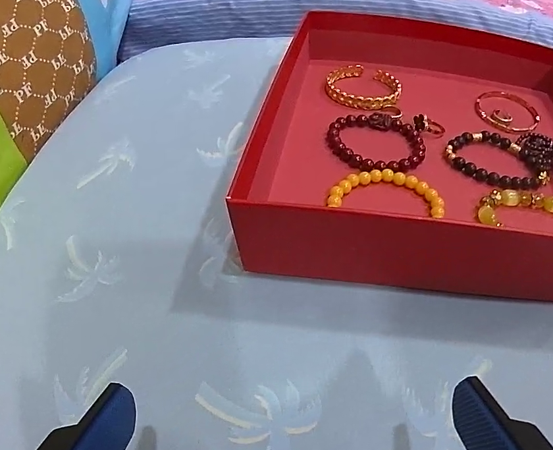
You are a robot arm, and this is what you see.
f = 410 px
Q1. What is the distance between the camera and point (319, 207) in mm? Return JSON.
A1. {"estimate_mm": 154}

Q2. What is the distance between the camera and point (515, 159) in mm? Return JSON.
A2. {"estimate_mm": 246}

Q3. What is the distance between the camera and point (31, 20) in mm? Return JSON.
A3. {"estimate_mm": 273}

